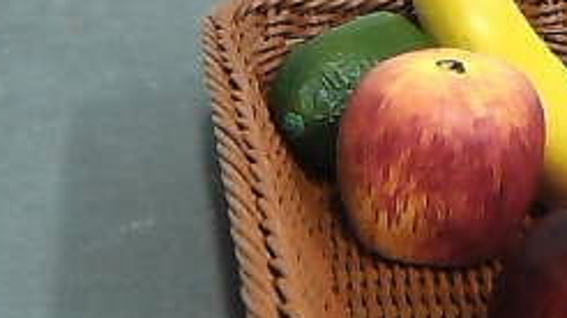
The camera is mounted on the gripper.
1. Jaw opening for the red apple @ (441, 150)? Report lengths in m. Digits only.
0.065
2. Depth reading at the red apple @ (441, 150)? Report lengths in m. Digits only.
0.329
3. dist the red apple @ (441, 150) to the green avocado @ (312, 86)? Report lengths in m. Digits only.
0.081
